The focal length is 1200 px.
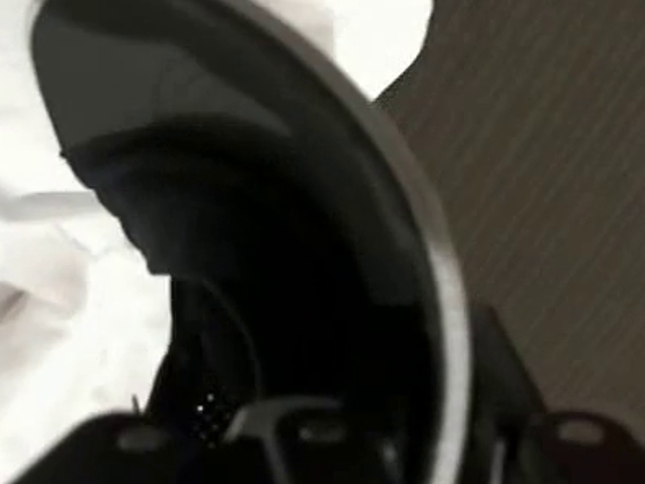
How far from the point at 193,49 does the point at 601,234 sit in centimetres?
180.5

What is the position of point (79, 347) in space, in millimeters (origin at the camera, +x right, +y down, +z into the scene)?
(-93, 40, 447)

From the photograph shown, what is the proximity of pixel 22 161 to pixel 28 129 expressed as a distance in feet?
0.04

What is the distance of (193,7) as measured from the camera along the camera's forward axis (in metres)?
0.17

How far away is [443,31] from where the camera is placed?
1598 mm

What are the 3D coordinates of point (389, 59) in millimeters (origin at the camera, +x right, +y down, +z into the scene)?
(26, -73, 488)

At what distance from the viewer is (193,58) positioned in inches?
6.81

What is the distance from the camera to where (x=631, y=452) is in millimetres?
129

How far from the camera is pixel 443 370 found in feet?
0.52

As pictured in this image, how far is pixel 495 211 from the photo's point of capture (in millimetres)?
1822

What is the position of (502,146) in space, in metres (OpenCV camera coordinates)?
(0.252, -0.136, 1.746)

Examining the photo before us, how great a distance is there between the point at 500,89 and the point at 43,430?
1306 mm

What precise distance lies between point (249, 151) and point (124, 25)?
0.086 ft

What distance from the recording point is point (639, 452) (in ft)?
0.42

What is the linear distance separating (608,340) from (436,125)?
611 millimetres

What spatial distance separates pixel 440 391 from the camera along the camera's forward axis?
0.16 meters

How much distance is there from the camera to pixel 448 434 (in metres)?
0.16
